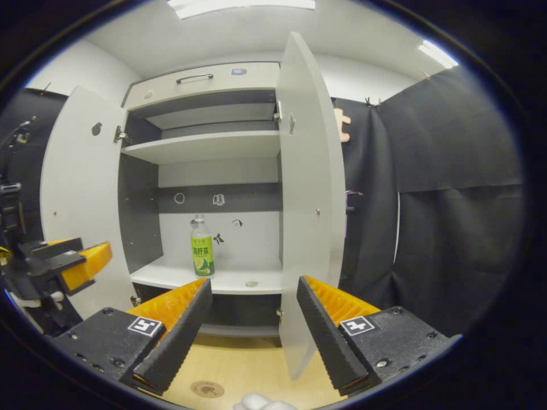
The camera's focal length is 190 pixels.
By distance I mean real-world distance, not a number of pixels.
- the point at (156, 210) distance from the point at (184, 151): 305 mm
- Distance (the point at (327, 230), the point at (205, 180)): 594 mm
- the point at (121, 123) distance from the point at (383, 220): 1350 mm
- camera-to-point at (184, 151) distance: 493 mm
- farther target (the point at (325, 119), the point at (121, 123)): the point at (121, 123)
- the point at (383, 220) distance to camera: 991 mm
